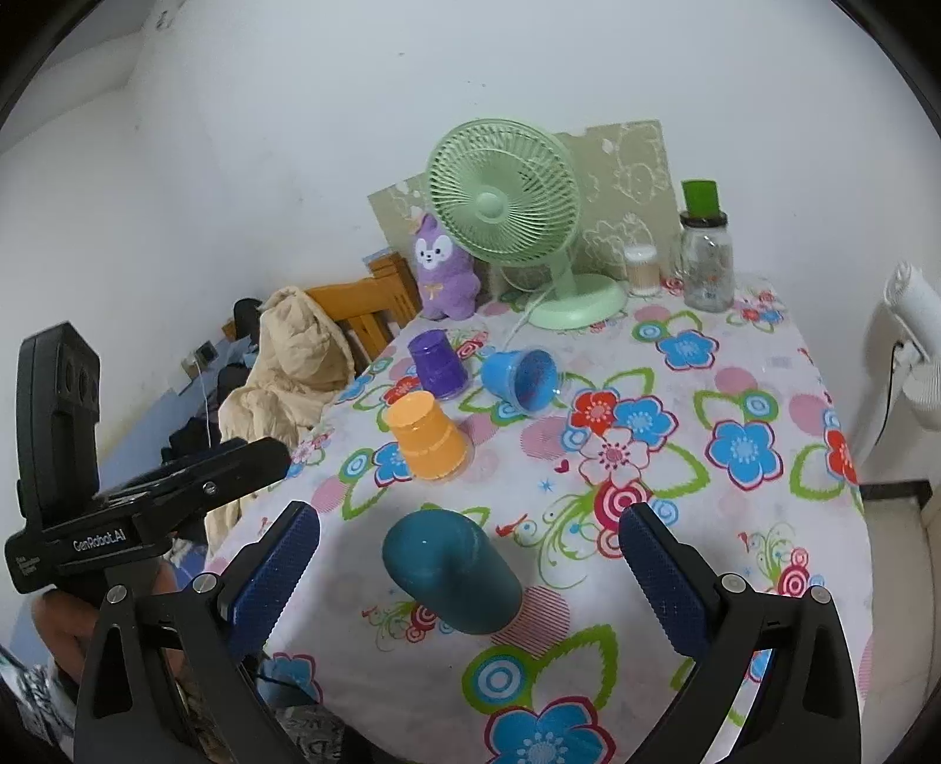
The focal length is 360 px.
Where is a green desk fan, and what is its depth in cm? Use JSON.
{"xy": [501, 181], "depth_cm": 37.9}
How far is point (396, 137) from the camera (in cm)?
56.8
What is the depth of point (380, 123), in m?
0.554
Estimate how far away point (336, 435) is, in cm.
51.8
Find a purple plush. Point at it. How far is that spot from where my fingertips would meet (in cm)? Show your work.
Where the fingertips would meet: pixel (470, 502), depth ≈ 12.9 cm
Purple plush: pixel (449, 285), depth ≈ 64.8 cm
Ahead = object depth - fingertip depth = 64.8 - 12.9 = 51.9 cm
Right of the fingertips ≈ -3.5 cm
Down from the fingertips ≈ -25.4 cm
Total distance = √(ahead² + right² + down²) = √(51.9² + (-3.5)² + (-25.4)²) = 57.9 cm
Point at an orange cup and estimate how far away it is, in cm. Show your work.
Pixel: (436, 449)
Opposite edges: (396, 401), (453, 473)
Size in the image = √((453 - 396)² + (473 - 401)²) = 92 px
Physical size ≈ 9.3 cm
Depth = focal length × physical size / size in the image = 360 × 9.3 / 92 = 36.4 cm
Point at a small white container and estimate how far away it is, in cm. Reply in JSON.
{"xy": [641, 261], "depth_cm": 48.8}
